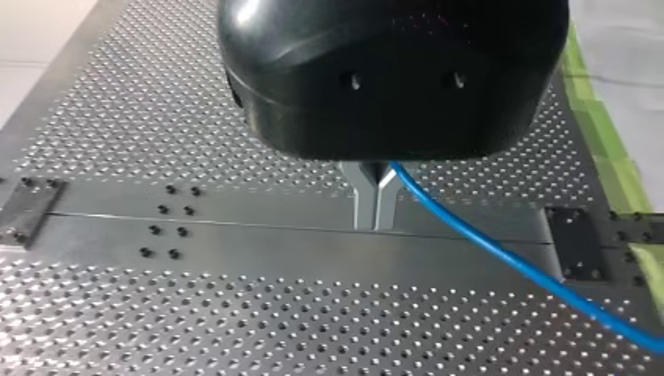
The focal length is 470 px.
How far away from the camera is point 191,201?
564 millimetres

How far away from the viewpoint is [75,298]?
47.9cm

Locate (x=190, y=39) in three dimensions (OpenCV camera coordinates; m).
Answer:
(-0.242, -0.268, 0.785)

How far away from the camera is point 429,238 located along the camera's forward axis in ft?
1.766

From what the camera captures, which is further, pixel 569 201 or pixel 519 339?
pixel 569 201

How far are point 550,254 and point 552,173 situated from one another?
130mm

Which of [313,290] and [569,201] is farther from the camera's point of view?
[569,201]

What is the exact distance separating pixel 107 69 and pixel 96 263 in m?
0.360

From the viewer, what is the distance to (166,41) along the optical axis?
0.779 m

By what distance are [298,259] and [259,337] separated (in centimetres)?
9.5

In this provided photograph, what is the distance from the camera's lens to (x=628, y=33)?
0.841 metres

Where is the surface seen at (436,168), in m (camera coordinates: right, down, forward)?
(0.126, -0.044, 0.609)

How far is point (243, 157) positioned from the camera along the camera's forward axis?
2.011ft

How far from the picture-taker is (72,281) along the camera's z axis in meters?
0.491

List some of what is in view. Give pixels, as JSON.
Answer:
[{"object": "cable", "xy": [501, 251]}]

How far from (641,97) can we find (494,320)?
18.80 inches

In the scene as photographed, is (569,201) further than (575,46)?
No

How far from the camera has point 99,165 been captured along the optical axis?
0.599m
